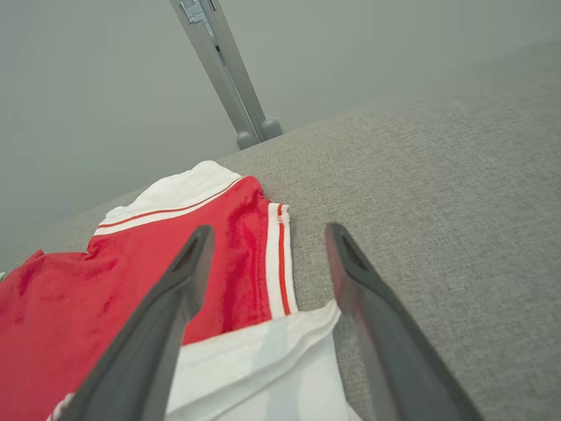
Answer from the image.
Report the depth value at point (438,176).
199 mm.
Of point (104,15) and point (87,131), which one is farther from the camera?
Point (87,131).
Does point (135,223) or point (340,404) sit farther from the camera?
Point (135,223).
